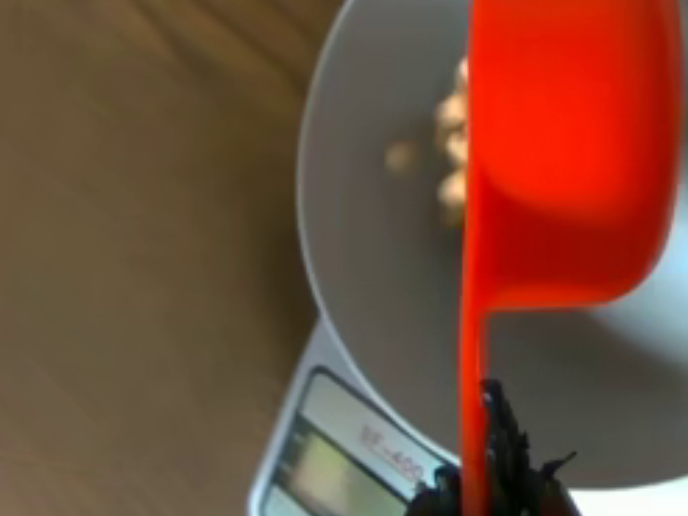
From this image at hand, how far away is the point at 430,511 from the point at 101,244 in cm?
28.0

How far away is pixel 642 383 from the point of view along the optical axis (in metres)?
0.181

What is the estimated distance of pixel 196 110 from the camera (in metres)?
0.328

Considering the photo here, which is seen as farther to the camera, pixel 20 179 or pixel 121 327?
pixel 20 179

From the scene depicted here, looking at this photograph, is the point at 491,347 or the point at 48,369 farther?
the point at 48,369

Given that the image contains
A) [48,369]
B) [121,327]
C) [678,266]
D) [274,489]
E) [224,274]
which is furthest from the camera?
[48,369]

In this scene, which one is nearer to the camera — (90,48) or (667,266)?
(667,266)

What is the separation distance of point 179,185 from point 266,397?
0.084 meters

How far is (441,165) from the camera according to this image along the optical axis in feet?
0.686

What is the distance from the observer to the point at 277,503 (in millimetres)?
274

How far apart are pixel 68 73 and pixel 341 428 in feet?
0.646

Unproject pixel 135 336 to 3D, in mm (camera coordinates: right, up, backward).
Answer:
(-73, -28, -338)

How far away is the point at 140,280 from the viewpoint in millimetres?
339

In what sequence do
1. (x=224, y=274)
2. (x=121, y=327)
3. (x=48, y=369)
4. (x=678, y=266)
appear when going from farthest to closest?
(x=48, y=369) → (x=121, y=327) → (x=224, y=274) → (x=678, y=266)

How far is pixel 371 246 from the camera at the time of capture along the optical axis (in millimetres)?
195

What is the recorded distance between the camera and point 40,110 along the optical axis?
0.380 meters

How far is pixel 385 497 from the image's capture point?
0.248 m

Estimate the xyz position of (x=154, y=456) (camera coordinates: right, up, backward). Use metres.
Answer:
(-0.064, -0.069, -0.328)

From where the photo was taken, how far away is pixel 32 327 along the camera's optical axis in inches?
14.66

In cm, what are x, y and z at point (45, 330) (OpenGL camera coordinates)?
(-11.3, -2.8, -36.7)

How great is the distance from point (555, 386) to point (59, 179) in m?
0.246

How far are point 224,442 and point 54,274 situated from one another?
107 millimetres

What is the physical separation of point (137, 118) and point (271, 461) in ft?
0.470
